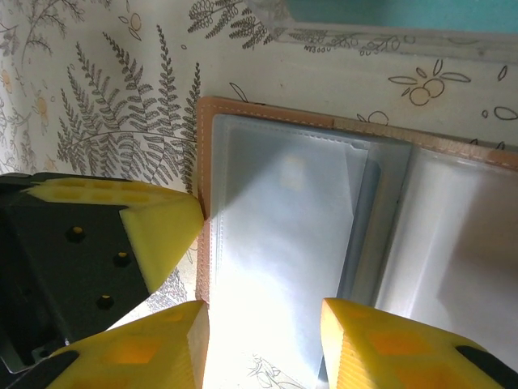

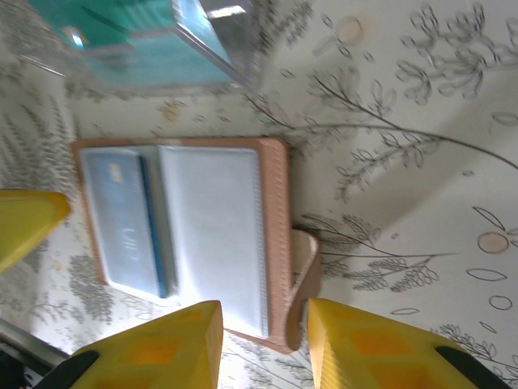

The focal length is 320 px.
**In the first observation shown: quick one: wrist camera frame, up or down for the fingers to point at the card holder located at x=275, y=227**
up

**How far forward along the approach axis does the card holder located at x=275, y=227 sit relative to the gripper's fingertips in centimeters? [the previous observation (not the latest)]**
2.5 centimetres

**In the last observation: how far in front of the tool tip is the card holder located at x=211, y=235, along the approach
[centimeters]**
6.1 centimetres

